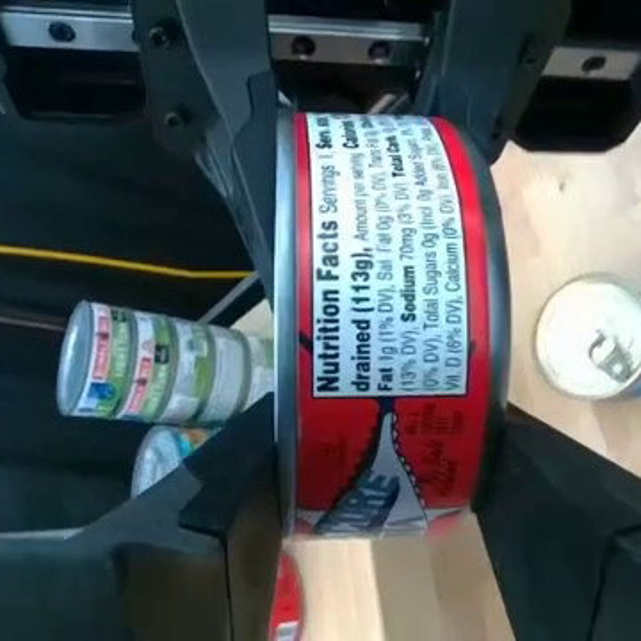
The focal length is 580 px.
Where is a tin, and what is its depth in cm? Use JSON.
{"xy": [608, 328], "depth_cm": 37.7}
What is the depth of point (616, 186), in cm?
43.0
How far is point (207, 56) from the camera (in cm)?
12.1
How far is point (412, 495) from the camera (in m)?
0.090
